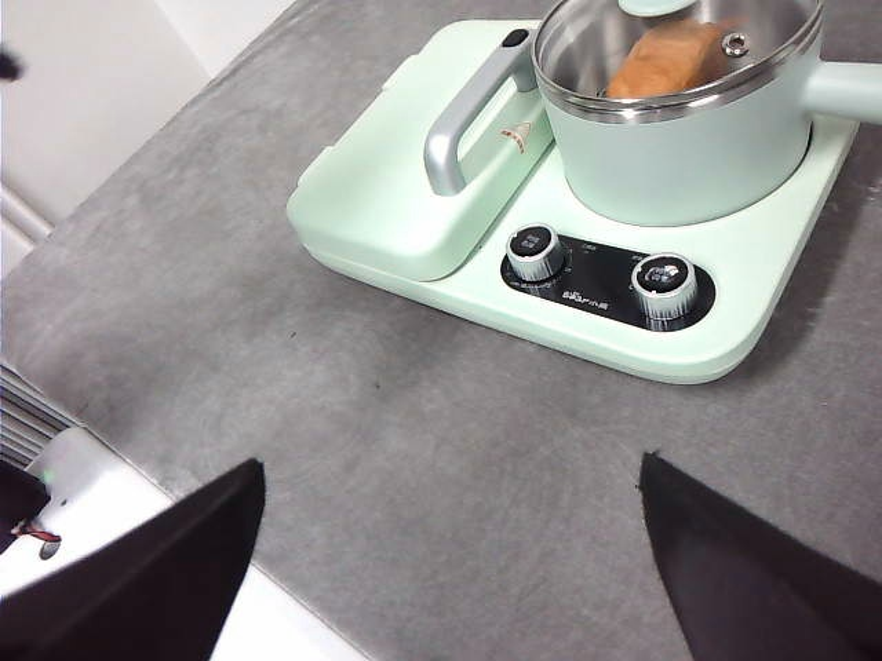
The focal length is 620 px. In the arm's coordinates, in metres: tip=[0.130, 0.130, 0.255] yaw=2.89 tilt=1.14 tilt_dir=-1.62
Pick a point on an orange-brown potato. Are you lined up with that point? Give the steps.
Orange-brown potato: at (669, 62)
Where the gripper would land, going straight down: below the picture
Error right in the picture ≈ 0.088 m
Error up in the picture ≈ 0.280 m
Picture right, in the arm's axes = (cos(yaw), sin(yaw)) = (cos(2.89), sin(2.89)) = (-0.969, 0.249)
Picture up, in the arm's axes = (-sin(yaw), cos(yaw)) = (-0.249, -0.969)
Move = error right × picture right + error up × picture up = 0.088 × (-0.969, 0.249) + 0.280 × (-0.249, -0.969) = (-0.155, -0.249) m
New position = tip + move = (0.130, 0.130) + (-0.155, -0.249) = (-0.025, -0.119) m
Distance to move = √((-0.155)² + (-0.249)²) = 0.293 m
Lined up (within 0.02 m)? 0.293 ≥ 0.02, so no
